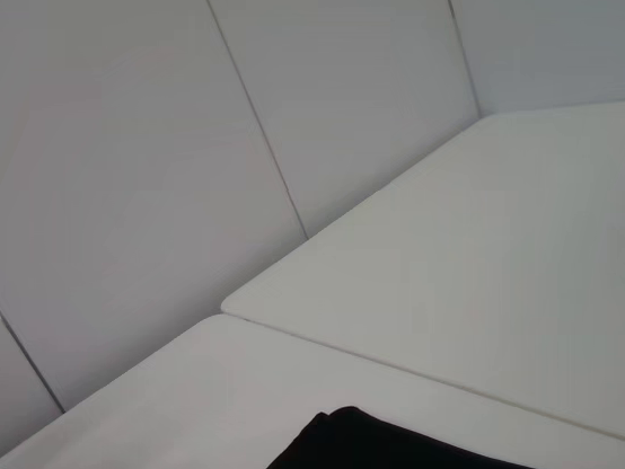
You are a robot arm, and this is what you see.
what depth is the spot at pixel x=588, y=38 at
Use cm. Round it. approx. 93 cm
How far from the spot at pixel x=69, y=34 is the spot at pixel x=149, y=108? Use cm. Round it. approx. 12 cm
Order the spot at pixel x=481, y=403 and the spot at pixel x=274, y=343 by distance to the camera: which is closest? the spot at pixel x=481, y=403
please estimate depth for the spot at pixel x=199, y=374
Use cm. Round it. approx. 71 cm
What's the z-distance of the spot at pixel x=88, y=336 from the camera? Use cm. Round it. approx. 80 cm
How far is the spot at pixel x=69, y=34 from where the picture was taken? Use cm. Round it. approx. 75 cm
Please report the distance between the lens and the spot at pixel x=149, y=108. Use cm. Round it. approx. 81 cm
